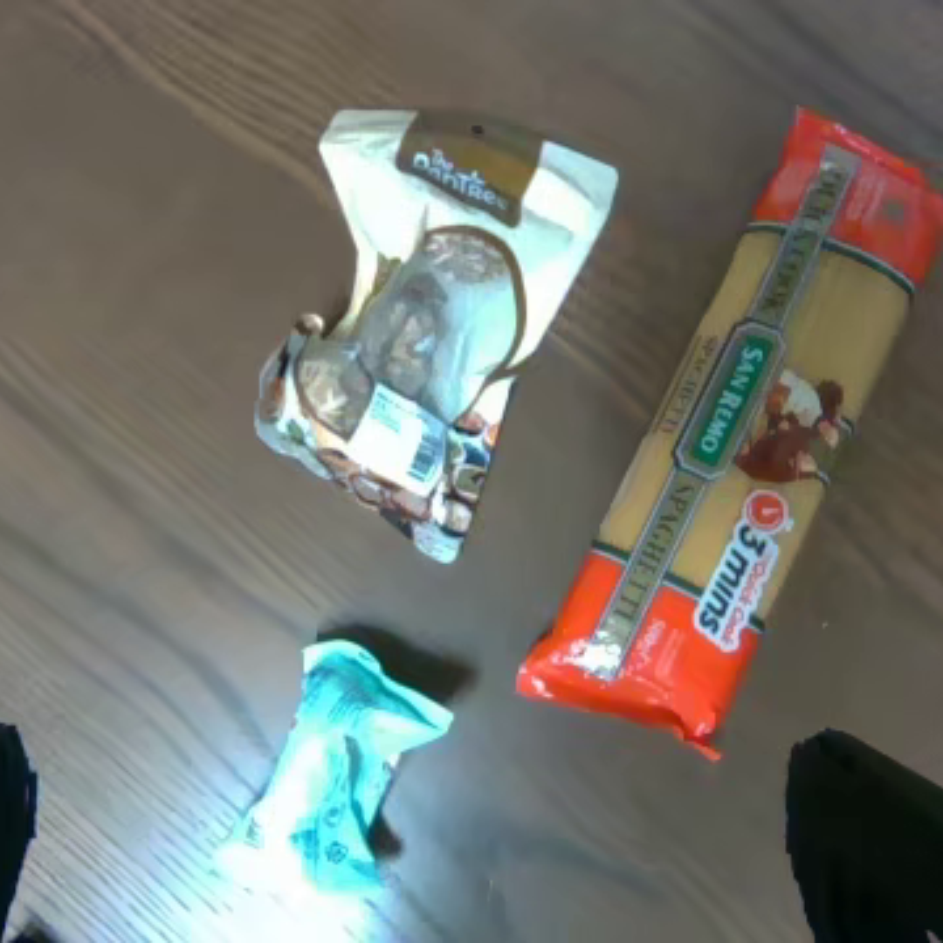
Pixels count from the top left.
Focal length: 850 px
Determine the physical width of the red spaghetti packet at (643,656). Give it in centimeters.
8.4 centimetres.
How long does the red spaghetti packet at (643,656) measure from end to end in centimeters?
30.3 centimetres.
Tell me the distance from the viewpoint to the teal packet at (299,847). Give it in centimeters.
37.5 centimetres.
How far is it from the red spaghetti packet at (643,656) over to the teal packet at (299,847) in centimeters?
17.5 centimetres.
